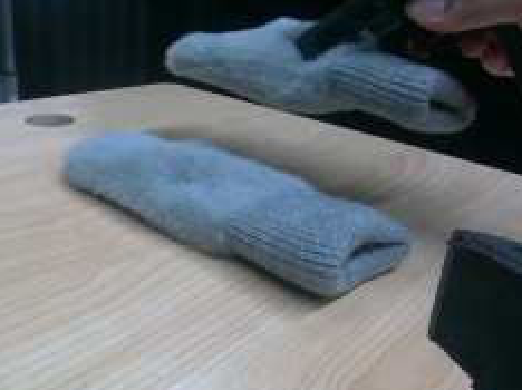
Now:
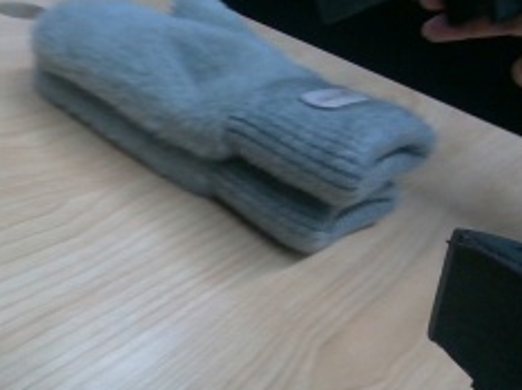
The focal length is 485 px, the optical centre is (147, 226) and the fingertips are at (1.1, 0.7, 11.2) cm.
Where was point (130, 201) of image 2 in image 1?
[157, 269]
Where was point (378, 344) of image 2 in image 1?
[408, 380]
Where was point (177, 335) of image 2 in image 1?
[208, 383]
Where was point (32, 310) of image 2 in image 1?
[70, 370]
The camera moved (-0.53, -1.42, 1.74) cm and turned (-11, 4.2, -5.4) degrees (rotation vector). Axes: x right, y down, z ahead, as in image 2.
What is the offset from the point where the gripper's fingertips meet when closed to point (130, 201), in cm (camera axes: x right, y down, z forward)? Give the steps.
Match in image 1: (157, 269)
Lens distortion: small
With the camera's turn undone = (157, 269) rotated by (11, -4.2, 5.4) degrees = (122, 175)
Disparity in y = 175 - 201 = -26 px
Pixels from centre = 175 - 226 = -51 px
Depth = (focal length * move down - pixels from centre * move ahead) / disparity = (485 * (-1.42) - (-51) * 1.74) / (-26) = (-688.7 - (-88.74)) / (-26) = -599.96 / (-26) = 23.1 cm
Right of the camera = (x - centre x) * depth / focal length = (130 - 147) * 23.1 / 485 = -0.8 cm
Down from the camera = (y - centre y) * depth / focal length = (201 - 226) * 23.1 / 485 = -1.2 cm
Offset = (right, down, depth) - fingertips = (-0.8, -1.2, 23.1) - (1.1, 0.7, 11.2) = (-1.9, -1.9, 11.9) cm
Would the fingertips close on that exact spot? no
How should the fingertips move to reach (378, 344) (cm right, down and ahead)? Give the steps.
Match in image 1: (408, 380)
Lens distortion: small
With the camera's turn undone = (408, 380) rotated by (11, -4.2, 5.4) degrees = (344, 299)
Disparity in y = 299 - 344 = -45 px
Pixels from centre = 299 - 226 = 73 px
Depth = (focal length * move down - pixels from centre * move ahead) / disparity = (485 * (-1.42) - 73 * 1.74) / (-45) = (-688.7 - 127.02) / (-45) = -815.72 / (-45) = 18.1 cm
Right of the camera = (x - centre x) * depth / focal length = (378 - 147) * 18.1 / 485 = 8.6 cm
Down from the camera = (y - centre y) * depth / focal length = (344 - 226) * 18.1 / 485 = 4.4 cm
Offset = (right, down, depth) - fingertips = (8.6, 4.4, 18.1) - (1.1, 0.7, 11.2) = (7.5, 3.7, 6.9) cm
Would the fingertips close on that exact spot? no
